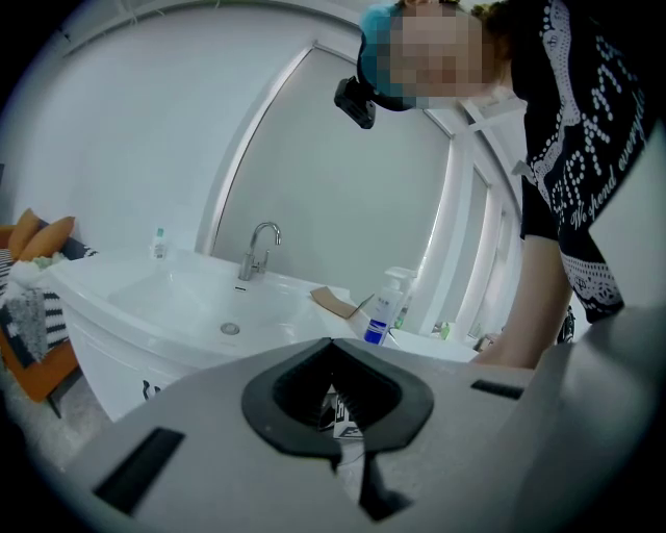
The estimated depth of point 388,135 from the camera is 36.2 inches.
Judging by eye, point 419,159 is 40.9 inches from the camera.
The sink at 209,302 sits 16.7 inches from the camera.
